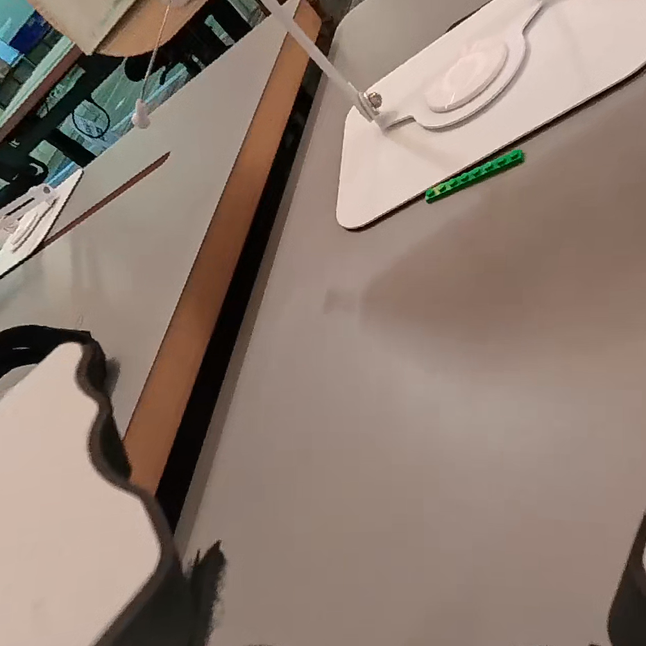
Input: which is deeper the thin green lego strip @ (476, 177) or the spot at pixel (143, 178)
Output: the spot at pixel (143, 178)
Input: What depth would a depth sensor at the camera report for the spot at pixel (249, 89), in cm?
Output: 55.4 cm
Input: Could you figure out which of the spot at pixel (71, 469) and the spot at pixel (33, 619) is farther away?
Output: the spot at pixel (71, 469)
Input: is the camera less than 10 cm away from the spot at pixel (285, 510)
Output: no
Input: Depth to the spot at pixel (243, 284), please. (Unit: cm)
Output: 46.7 cm
